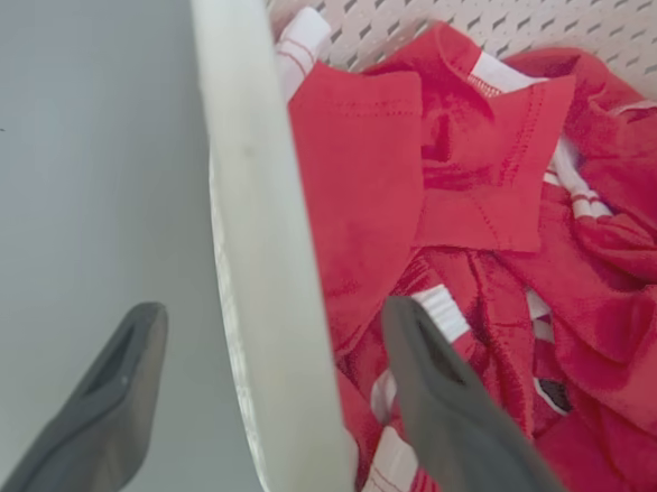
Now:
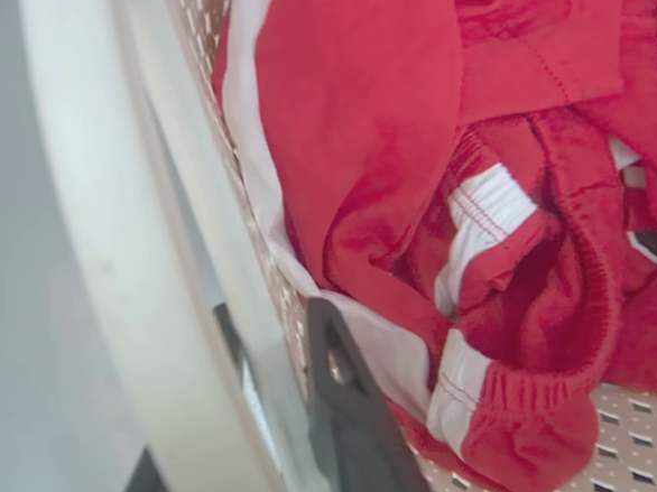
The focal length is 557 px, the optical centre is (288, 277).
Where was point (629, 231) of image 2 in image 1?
[536, 377]
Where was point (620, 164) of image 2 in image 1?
[533, 314]
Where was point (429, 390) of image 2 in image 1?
[358, 487]
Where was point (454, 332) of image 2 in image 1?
[389, 429]
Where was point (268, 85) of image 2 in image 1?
hidden
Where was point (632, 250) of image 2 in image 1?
[538, 395]
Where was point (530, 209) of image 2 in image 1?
[465, 327]
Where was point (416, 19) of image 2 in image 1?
[390, 157]
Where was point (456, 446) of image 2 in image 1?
out of view
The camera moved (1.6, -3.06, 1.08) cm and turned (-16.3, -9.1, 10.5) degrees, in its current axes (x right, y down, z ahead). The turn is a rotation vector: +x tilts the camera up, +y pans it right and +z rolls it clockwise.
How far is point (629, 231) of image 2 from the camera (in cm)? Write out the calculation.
Same point in image 1: (536, 377)
Lens distortion: small
Corrected for the turn = (536, 377) rotated by (16.3, 9.1, -10.5) degrees = (652, 160)
Parallax in y = 160 - 231 = -71 px
Pixels from centre = 160 - 277 = -117 px
Depth = (focal length · move down - pixels from centre · move ahead) / parallax = (557 · (-3.06) - (-117) · 1.08) / (-71) = (-1704.42 - (-126.36)) / (-71) = -1578.06 / (-71) = 22.2 cm
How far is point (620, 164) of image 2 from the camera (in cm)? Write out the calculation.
Same point in image 1: (533, 314)
Lens distortion: small
Corrected for the turn = (533, 314) rotated by (16.3, 9.1, -10.5) degrees = (646, 89)
Parallax in y = 89 - 164 = -75 px
Pixels from centre = 89 - 277 = -188 px
Depth = (focal length · move down - pixels from centre · move ahead) / parallax = (557 · (-3.06) - (-188) · 1.08) / (-75) = (-1704.42 - (-203.04)) / (-75) = -1501.38 / (-75) = 20.0 cm
